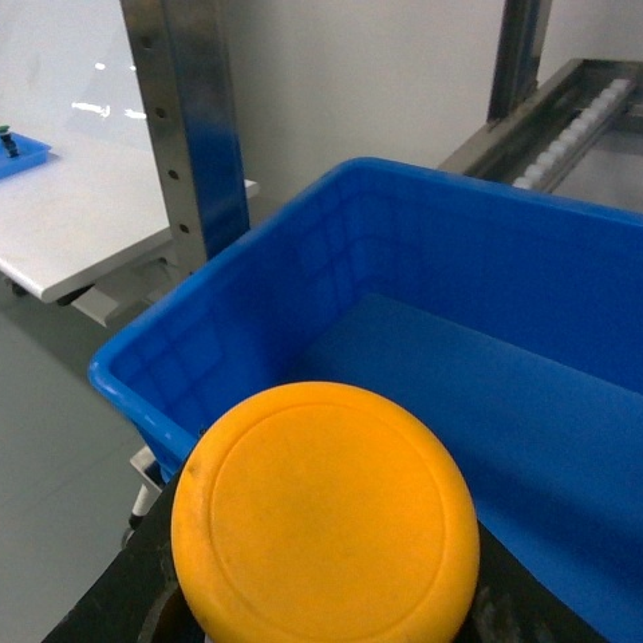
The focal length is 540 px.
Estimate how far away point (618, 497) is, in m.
0.387
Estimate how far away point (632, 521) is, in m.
0.374
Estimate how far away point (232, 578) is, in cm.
6.2
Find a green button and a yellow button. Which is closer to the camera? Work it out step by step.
Green button: at (8, 138), depth ≈ 137.1 cm
Yellow button: at (327, 516), depth ≈ 6.6 cm
Compare the depths: 6.6 < 137.1
Closer: yellow button
